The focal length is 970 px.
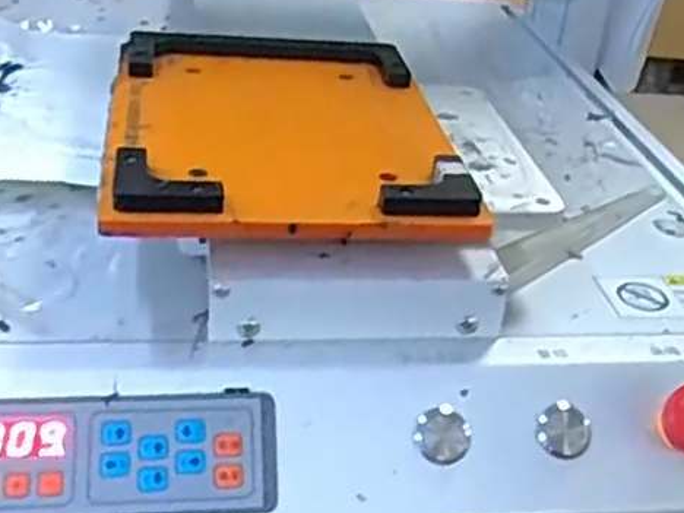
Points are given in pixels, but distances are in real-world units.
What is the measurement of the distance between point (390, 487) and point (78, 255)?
0.172m

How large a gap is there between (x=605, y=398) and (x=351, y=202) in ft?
0.424

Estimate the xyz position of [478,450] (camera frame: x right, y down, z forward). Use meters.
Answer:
(0.053, 0.075, 0.378)

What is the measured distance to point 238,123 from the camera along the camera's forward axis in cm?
45.0

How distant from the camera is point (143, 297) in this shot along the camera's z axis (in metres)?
0.407

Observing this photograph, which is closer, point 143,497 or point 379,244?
point 143,497

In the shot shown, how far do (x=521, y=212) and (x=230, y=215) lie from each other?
5.06 inches

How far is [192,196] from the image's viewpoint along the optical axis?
14.55 inches

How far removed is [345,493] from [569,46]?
1.750 feet

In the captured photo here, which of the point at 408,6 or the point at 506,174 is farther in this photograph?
the point at 408,6

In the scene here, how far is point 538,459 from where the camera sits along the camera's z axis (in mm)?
381

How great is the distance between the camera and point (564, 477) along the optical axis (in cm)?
38.1

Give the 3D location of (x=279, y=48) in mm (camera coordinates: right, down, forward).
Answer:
(-34, -115, 538)

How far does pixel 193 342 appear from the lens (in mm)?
384

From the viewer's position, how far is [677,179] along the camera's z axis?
0.571 metres

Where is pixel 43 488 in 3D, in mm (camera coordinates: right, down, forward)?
(-104, 81, 344)

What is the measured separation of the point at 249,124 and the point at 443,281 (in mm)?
124

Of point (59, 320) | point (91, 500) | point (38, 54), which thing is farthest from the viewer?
point (38, 54)

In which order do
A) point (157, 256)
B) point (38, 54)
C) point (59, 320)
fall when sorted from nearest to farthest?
point (59, 320), point (157, 256), point (38, 54)

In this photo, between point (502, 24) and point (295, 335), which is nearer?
point (295, 335)

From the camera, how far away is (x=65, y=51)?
60.4 centimetres

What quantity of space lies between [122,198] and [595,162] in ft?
1.041

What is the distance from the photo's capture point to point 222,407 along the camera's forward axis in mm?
363
